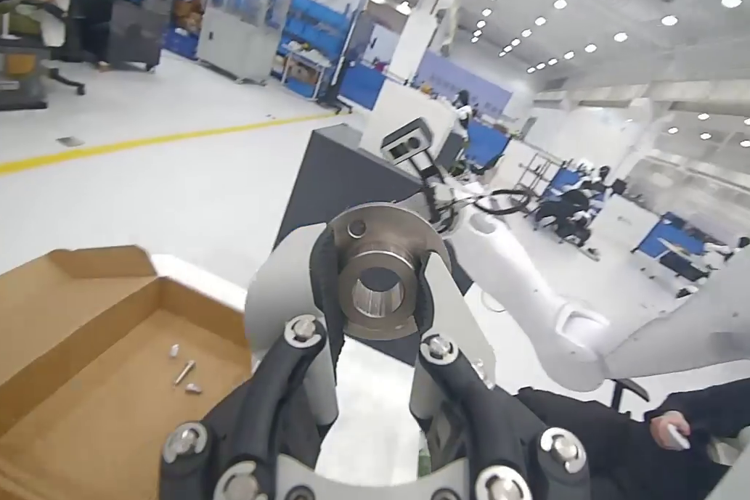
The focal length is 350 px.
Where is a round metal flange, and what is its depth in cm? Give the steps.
Position in the image: (382, 237)
Edge pixels: (385, 203), (401, 336)
Apparent size = sqrt((401 - 385)**2 + (336 - 203)**2) = 134 px
True size ~ 5.5 cm
Depth = focal length * true size / apparent size = 350 * 5.5 / 134 = 14.4 cm
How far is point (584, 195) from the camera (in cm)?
489.0
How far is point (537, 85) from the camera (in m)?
6.98
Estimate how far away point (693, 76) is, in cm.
556.6
